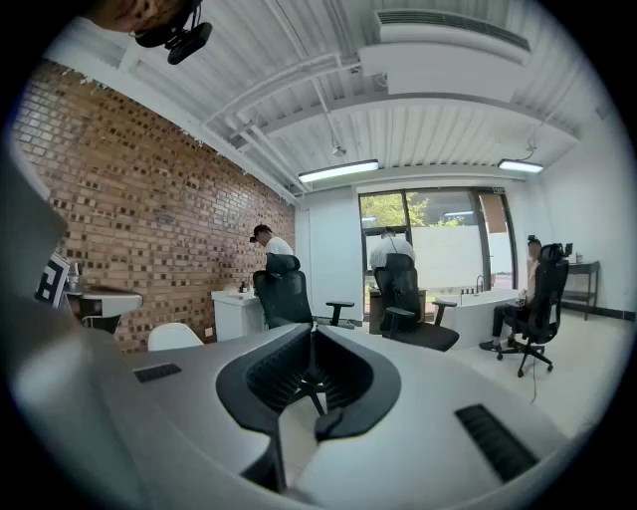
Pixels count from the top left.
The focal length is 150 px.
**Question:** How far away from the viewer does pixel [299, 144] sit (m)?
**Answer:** 2.06

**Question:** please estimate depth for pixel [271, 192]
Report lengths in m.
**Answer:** 2.54

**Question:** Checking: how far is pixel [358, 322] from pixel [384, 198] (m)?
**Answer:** 2.52

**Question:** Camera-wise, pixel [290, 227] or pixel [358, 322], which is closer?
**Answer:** pixel [358, 322]

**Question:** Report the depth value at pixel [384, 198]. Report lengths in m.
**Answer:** 2.90

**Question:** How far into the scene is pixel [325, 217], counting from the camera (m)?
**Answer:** 3.06

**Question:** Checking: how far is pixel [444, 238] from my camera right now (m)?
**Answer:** 2.44

